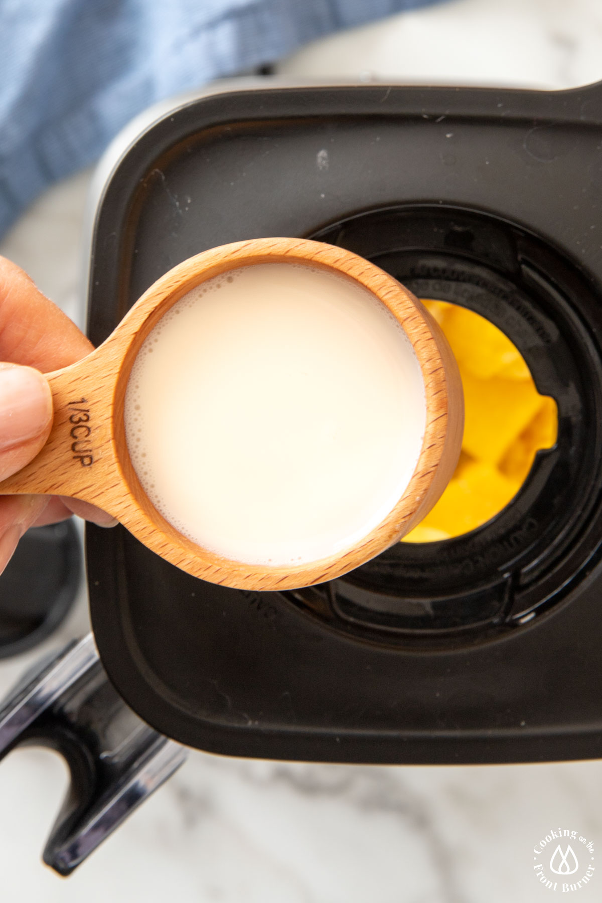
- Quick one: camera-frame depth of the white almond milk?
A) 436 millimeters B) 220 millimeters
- B
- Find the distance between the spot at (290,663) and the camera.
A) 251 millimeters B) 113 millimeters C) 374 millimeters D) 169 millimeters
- A
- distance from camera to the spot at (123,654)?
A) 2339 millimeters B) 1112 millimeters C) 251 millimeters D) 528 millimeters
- C
